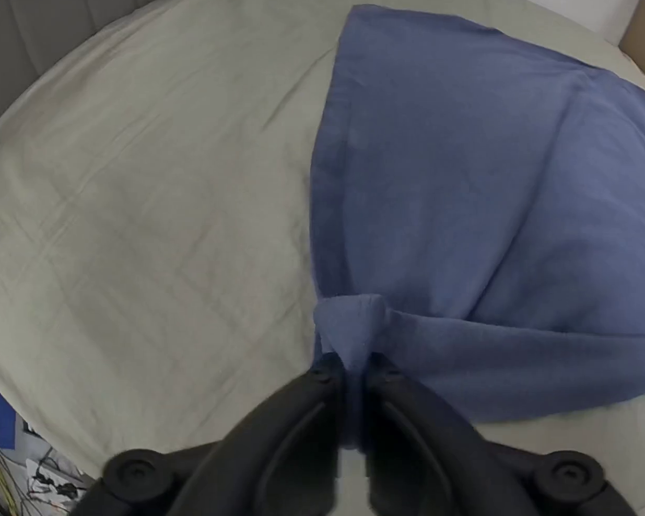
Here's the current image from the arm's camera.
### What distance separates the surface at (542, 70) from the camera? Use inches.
10.1 in from the camera.

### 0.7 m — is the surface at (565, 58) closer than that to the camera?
Yes

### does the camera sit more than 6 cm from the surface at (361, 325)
Yes

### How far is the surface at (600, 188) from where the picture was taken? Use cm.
That's 16.6 cm.

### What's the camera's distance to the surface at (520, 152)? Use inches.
Roughly 7.1 in from the viewpoint.

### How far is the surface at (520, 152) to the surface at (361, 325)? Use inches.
Approximately 7.2 in.

